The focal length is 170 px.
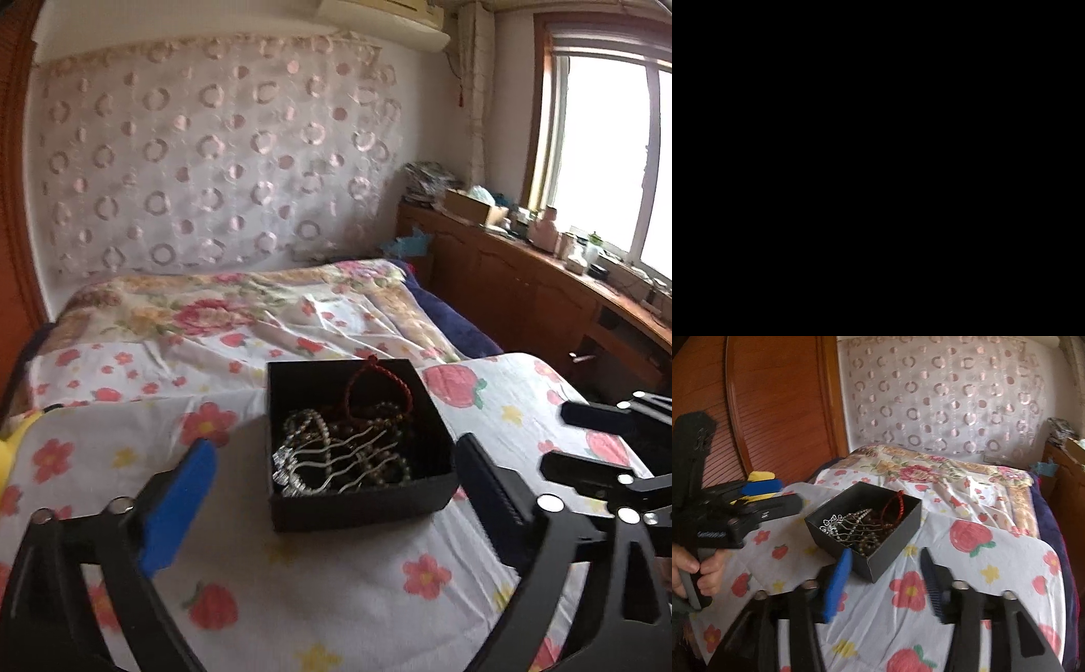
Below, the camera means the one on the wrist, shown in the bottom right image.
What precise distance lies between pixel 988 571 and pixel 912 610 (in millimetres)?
119

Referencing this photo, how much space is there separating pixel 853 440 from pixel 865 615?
232.6cm

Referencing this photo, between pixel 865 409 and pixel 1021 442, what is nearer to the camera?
pixel 1021 442

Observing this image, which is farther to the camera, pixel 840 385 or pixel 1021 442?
pixel 840 385

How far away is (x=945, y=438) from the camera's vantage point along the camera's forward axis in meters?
1.74

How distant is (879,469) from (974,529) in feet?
2.88

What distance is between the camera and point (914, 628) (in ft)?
0.49

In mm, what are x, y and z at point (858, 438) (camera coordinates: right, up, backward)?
(-280, 876, -2205)

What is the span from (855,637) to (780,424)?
104.9 cm

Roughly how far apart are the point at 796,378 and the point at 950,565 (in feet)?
3.97

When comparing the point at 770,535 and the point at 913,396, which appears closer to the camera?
the point at 770,535

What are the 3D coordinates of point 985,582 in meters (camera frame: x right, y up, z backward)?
(0.140, -0.104, -0.179)

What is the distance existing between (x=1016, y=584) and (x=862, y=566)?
0.21 meters

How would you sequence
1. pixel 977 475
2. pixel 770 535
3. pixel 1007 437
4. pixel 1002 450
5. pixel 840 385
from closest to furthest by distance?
pixel 770 535, pixel 977 475, pixel 1007 437, pixel 1002 450, pixel 840 385

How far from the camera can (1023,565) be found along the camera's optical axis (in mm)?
182

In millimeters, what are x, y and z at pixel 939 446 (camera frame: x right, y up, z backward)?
(690, 666, -1825)

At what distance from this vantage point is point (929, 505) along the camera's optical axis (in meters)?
0.75

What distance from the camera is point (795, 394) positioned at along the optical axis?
821 mm

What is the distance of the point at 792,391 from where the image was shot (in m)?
0.80

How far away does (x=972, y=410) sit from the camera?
4.636 ft

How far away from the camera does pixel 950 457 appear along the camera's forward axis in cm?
183.1

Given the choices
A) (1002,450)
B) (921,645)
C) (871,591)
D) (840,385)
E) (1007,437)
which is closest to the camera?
(921,645)

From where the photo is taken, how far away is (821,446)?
1.17 m
